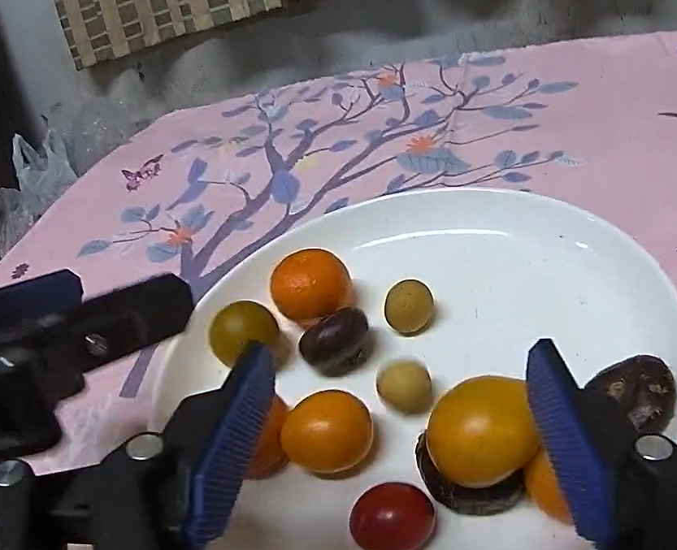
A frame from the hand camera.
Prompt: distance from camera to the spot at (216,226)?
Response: 0.423 m

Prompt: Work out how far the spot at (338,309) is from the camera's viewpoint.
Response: 0.272 m

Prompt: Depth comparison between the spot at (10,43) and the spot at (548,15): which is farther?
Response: The spot at (10,43)

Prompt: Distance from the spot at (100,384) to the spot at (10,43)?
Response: 1.579 m

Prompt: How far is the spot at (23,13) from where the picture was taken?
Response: 1.192 m

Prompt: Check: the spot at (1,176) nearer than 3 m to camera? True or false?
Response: True

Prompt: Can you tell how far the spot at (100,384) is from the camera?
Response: 0.310 m

